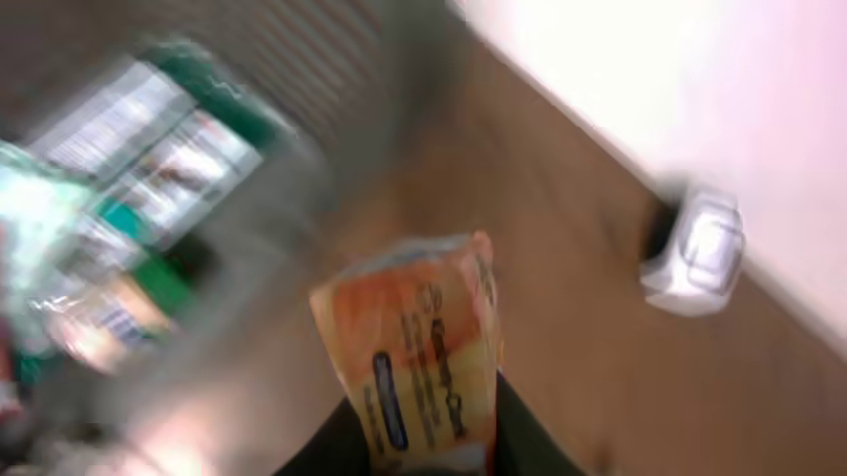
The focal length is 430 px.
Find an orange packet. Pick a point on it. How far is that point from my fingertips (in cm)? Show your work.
Where the fingertips would meet: pixel (422, 390), depth ≈ 9.5 cm
Orange packet: pixel (413, 347), depth ≈ 6.4 cm
Forward = object depth - fingertip depth = 6.4 - 9.5 = -3.1 cm
Right of the fingertips ≈ -0.1 cm
Down from the fingertips ≈ -1.7 cm
Straight-line distance = sqrt(forward^2 + right^2 + down^2) = sqrt((-3.1)^2 + (-0.1)^2 + (-1.7)^2) = 3.5 cm
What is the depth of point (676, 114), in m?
0.501
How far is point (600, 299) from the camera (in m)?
0.555
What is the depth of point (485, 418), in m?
0.067
